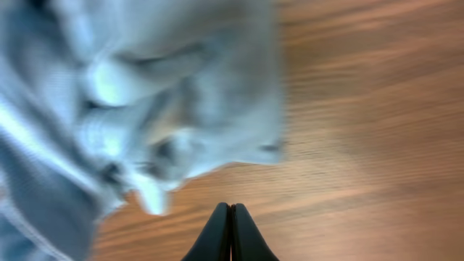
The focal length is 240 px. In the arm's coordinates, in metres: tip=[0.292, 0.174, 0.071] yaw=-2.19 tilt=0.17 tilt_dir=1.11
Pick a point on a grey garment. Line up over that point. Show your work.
Grey garment: pixel (141, 91)
Going straight down, the gripper lands at: (248, 135)
Error right in the image ≈ -0.063 m
Error up in the image ≈ 0.033 m
Image right, in the arm's axes = (cos(yaw), sin(yaw)) = (cos(-2.19), sin(-2.19)) = (-0.580, -0.814)
Image up, in the arm's axes = (-sin(yaw), cos(yaw)) = (0.814, -0.580)
Move = error right × image right + error up × image up = -0.063 × (-0.580, -0.814) + 0.033 × (0.814, -0.580) = (0.063, 0.032) m
Target = tip + move = (0.292, 0.174) + (0.063, 0.032) = (0.355, 0.206) m
Length of the move = √(0.063² + 0.032²) = 0.071 m
Lined up before moving (within 0.02 m)? 0.071 ≥ 0.02, so no
